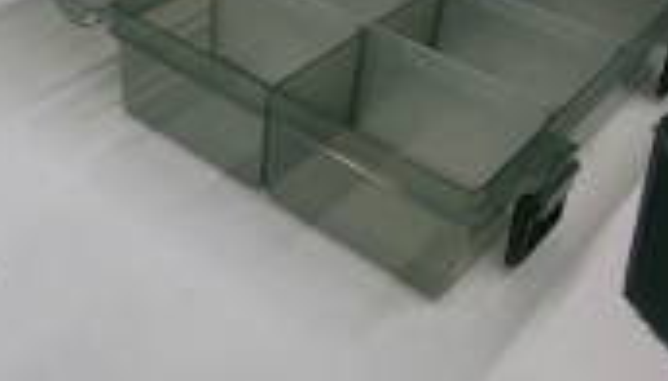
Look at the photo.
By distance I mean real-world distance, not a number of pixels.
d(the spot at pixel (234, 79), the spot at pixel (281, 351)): 77mm
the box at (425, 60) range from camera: 257mm
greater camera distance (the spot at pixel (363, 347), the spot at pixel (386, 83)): the spot at pixel (386, 83)
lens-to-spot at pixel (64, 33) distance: 317mm
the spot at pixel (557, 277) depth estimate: 249mm
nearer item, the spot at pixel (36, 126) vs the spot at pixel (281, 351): the spot at pixel (281, 351)
